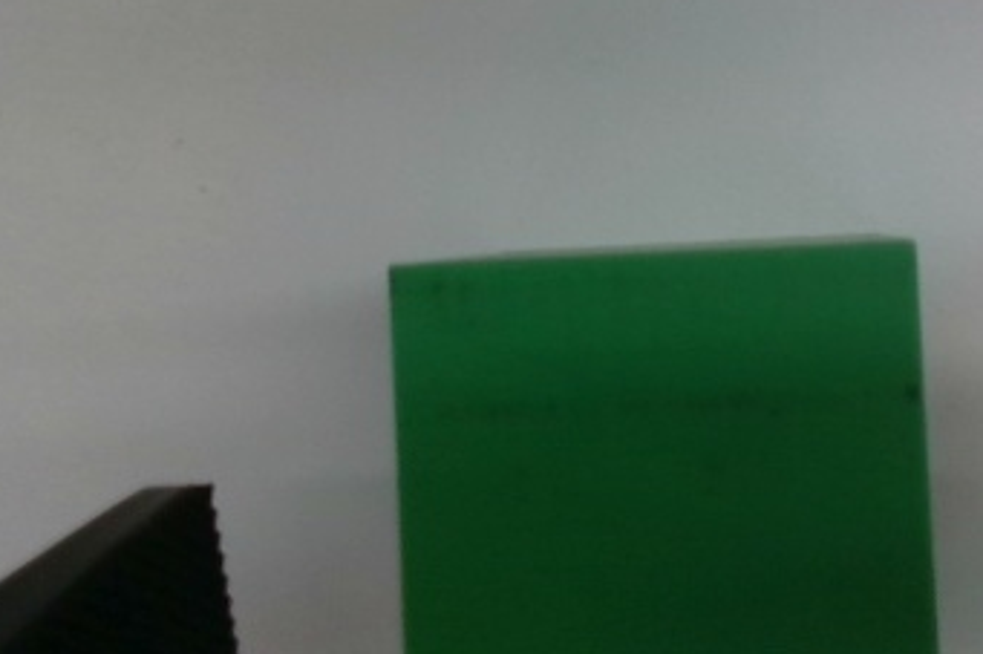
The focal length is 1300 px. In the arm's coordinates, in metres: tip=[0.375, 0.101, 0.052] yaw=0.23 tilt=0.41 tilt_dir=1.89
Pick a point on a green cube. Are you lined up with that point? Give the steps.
Green cube: at (658, 485)
Going straight down, the gripper lands at: (733, 586)
Gap right in the picture ≈ -0.007 m
Gap up in the picture ≈ 0.010 m
Picture right, in the arm's axes = (cos(yaw), sin(yaw)) = (cos(0.23), sin(0.23)) = (0.974, 0.228)
Picture up, in the arm's axes = (-sin(yaw), cos(yaw)) = (-0.228, 0.974)
Move = gap right * picture right + gap up * picture up = -0.007 * (0.974, 0.228) + 0.010 * (-0.228, 0.974) = (-0.009, 0.008) m
New position = tip + move = (0.375, 0.101) + (-0.009, 0.008) = (0.366, 0.109) m
Length of the move = sqrt((-0.009)^2 + 0.008^2) = 0.012 m
Lined up (within 0.02 m)? 0.012 < 0.02, so yes
